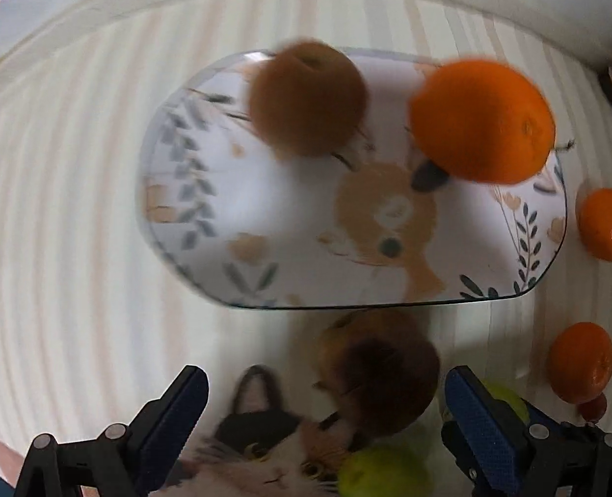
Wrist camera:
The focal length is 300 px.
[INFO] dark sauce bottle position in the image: not in this picture
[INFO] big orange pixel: (481, 120)
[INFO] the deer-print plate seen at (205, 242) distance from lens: 163 millimeters
